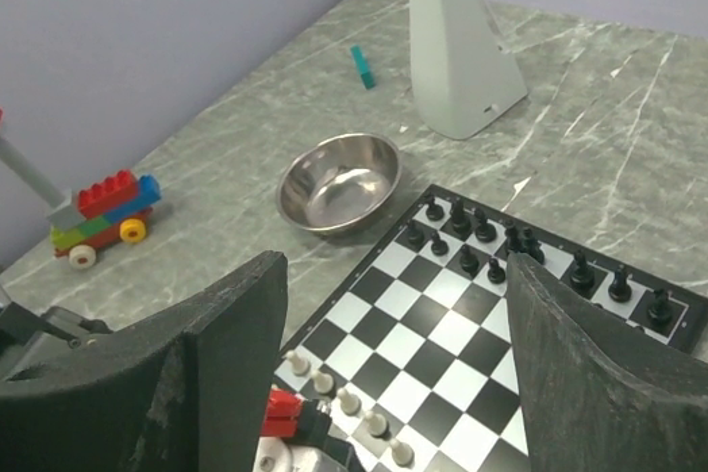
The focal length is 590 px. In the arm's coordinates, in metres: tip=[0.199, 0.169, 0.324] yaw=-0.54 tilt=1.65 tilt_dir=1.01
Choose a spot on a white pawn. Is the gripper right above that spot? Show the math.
White pawn: at (399, 449)
Going straight down, the gripper lands: below the picture
Error right in the picture ≈ -0.090 m
Error up in the picture ≈ 0.070 m
Picture right, in the arm's axes = (cos(yaw), sin(yaw)) = (cos(-0.54), sin(-0.54)) = (0.858, -0.514)
Picture up, in the arm's axes = (-sin(yaw), cos(yaw)) = (0.514, 0.858)
Move = error right * picture right + error up * picture up = -0.090 * (0.858, -0.514) + 0.070 * (0.514, 0.858) = (-0.041, 0.106) m
New position = tip + move = (0.199, 0.169) + (-0.041, 0.106) = (0.158, 0.275) m
Distance to move = sqrt((-0.041)^2 + 0.106^2) = 0.114 m
Lined up (within 0.02 m)? 0.114 >= 0.02, so no
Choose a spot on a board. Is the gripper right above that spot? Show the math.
Board: at (403, 334)
Going straight down, the gripper lands: below the picture
Error right in the picture ≈ -0.091 m
Error up in the picture ≈ 0.167 m
Picture right, in the arm's axes = (cos(yaw), sin(yaw)) = (cos(-0.54), sin(-0.54)) = (0.858, -0.514)
Picture up, in the arm's axes = (-sin(yaw), cos(yaw)) = (0.514, 0.858)
Move = error right * picture right + error up * picture up = -0.091 * (0.858, -0.514) + 0.167 * (0.514, 0.858) = (0.008, 0.190) m
New position = tip + move = (0.199, 0.169) + (0.008, 0.190) = (0.207, 0.359) m
Distance to move = sqrt(0.008^2 + 0.190^2) = 0.190 m
Lined up (within 0.02 m)? 0.190 >= 0.02, so no
